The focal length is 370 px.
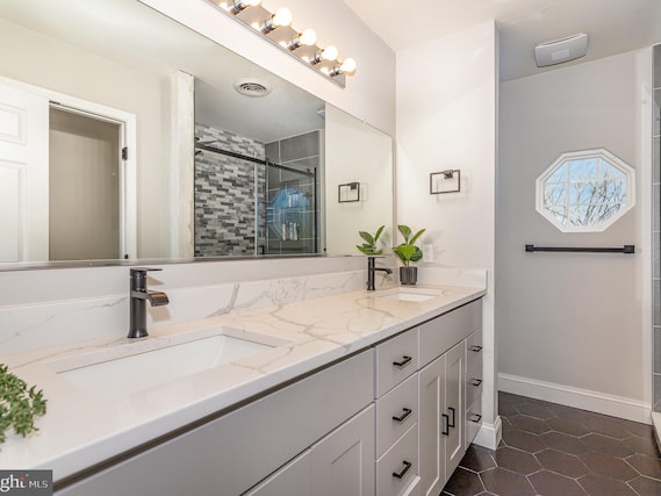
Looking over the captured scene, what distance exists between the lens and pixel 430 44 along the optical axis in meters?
2.27

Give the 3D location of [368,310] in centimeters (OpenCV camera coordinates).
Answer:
(15, 24, 137)

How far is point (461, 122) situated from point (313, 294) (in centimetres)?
136

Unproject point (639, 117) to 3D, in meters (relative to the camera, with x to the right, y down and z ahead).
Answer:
(1.99, -0.84, 2.29)

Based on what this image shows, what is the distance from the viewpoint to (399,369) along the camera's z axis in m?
1.16

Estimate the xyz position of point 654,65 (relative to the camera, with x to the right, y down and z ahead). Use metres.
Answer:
(2.04, -1.15, 2.24)

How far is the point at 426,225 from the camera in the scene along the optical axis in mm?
2291

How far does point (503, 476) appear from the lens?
5.74 ft

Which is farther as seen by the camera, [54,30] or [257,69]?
[257,69]

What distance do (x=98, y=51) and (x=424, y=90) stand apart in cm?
183

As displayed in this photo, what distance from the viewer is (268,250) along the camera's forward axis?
5.01 ft

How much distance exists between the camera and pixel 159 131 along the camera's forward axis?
1164mm

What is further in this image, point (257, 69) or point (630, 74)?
point (630, 74)

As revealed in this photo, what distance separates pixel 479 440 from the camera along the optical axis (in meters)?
2.03

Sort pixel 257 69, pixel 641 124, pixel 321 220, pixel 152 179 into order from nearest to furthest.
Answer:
pixel 152 179 → pixel 257 69 → pixel 321 220 → pixel 641 124

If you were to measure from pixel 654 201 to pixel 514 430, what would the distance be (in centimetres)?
167

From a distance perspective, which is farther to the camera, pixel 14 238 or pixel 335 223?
pixel 335 223

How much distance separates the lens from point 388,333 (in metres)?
1.08

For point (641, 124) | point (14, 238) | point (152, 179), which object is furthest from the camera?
point (641, 124)

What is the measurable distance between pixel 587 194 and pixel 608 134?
16.1 inches

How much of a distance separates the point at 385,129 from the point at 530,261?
1461mm

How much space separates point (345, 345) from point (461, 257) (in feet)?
4.83

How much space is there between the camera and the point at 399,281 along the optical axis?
2364 millimetres
